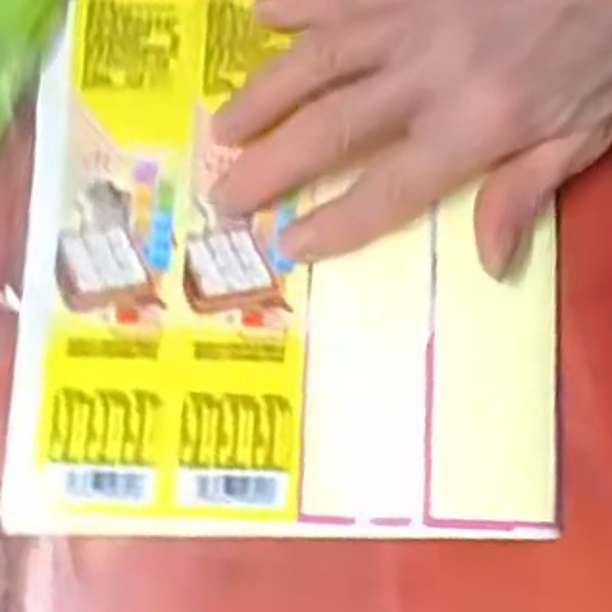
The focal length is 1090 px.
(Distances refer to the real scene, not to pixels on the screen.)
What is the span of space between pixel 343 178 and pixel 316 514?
0.342 ft

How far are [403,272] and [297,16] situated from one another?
0.297 ft

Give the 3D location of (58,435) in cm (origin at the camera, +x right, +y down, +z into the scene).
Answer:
(-7.6, 4.0, 34.1)

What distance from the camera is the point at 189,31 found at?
0.366 meters

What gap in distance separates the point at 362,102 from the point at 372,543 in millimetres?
132

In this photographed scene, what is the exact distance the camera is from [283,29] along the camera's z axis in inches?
14.17

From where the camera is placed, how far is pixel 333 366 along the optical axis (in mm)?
341

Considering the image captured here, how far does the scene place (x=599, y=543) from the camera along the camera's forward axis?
0.323 metres

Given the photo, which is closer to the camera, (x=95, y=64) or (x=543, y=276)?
(x=543, y=276)

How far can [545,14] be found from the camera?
314 millimetres

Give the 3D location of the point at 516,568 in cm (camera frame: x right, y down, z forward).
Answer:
(6.3, 7.9, 32.2)

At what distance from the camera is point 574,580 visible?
1.053 ft

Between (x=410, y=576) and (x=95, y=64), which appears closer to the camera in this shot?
(x=410, y=576)

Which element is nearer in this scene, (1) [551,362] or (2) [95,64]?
(1) [551,362]

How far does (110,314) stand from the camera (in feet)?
1.150

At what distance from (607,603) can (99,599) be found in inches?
6.00

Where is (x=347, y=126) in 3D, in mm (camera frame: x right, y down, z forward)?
(13, -54, 328)

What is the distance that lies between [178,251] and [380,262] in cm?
6.5

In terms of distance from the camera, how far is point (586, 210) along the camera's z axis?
13.80 inches

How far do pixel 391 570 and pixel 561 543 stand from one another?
2.03 inches

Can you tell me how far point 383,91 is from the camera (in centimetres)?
32.4
